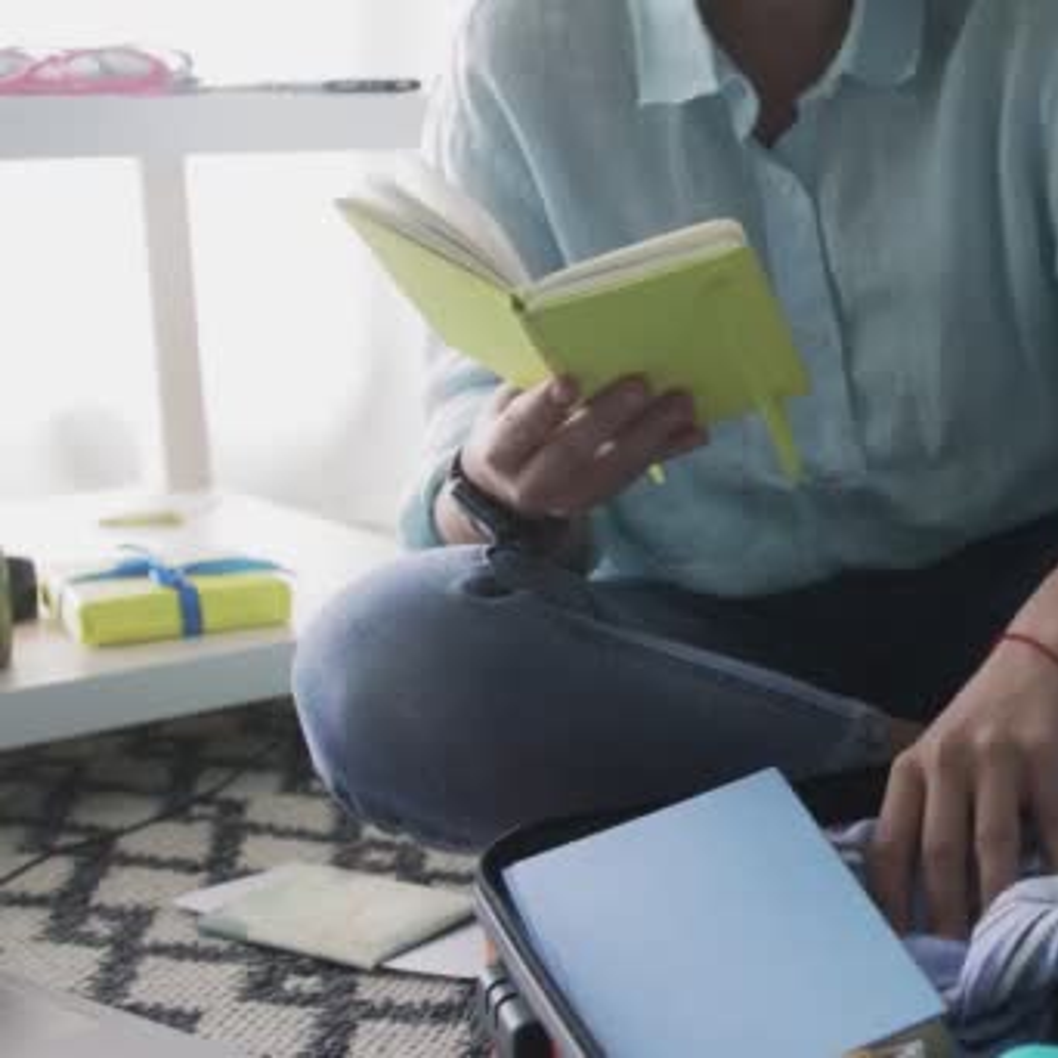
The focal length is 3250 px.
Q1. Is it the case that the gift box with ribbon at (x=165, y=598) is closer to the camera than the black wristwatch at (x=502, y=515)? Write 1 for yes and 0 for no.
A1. 0

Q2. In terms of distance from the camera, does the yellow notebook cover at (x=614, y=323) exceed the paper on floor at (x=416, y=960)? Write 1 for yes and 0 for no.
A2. 0

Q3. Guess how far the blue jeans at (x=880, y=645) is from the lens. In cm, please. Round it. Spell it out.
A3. One hundred seventy-one centimetres

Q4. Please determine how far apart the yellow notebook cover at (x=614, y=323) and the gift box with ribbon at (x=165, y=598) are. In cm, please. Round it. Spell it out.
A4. Seventy-five centimetres

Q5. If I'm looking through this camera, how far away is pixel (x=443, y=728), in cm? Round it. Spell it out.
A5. One hundred fifty-eight centimetres

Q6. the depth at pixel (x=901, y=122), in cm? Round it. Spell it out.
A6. One hundred sixty-eight centimetres

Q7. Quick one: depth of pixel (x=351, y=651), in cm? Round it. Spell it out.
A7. One hundred fifty-nine centimetres

